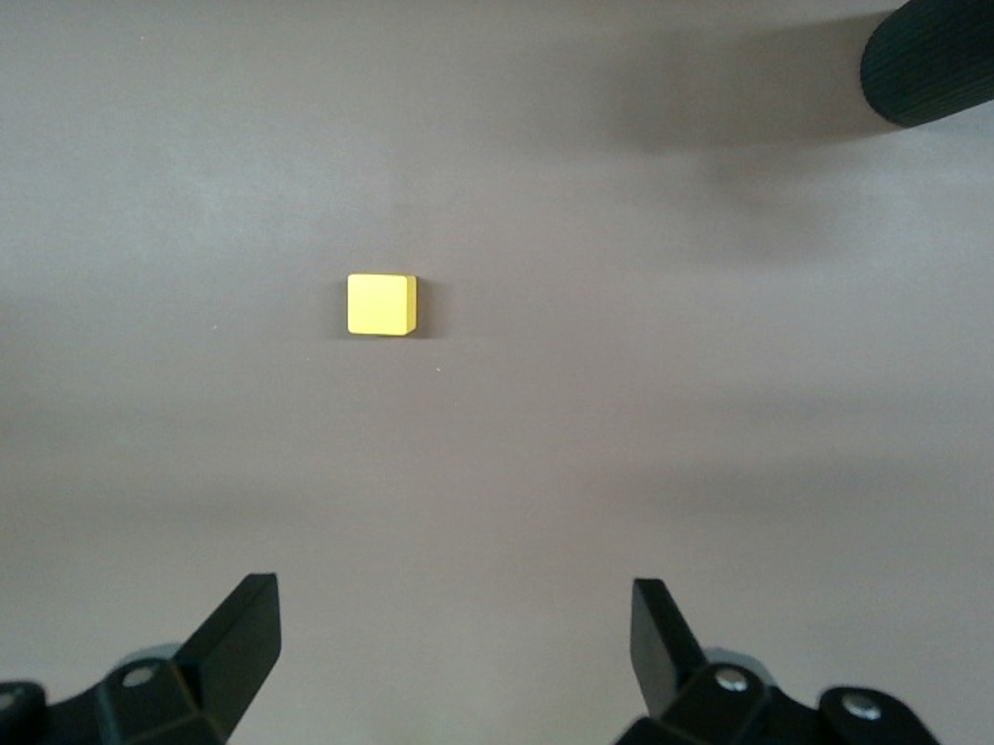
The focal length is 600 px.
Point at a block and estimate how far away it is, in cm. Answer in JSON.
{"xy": [381, 303], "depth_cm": 49.9}
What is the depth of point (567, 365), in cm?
55.3
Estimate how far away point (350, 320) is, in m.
0.500
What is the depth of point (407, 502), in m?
0.582
